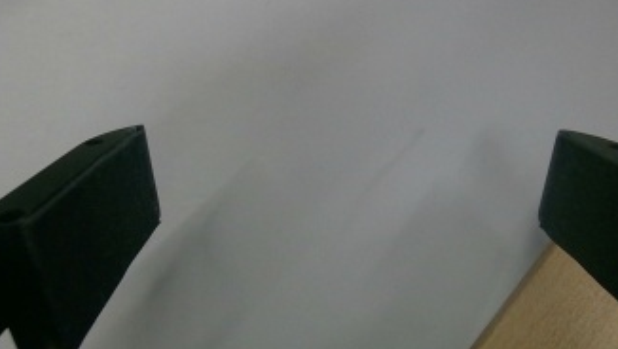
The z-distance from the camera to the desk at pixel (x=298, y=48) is 13.7 cm.
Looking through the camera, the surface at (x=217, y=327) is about 10.6 cm away.
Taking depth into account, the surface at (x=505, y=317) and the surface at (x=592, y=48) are 9.5 cm apart.
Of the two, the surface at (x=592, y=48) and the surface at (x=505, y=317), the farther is the surface at (x=592, y=48).
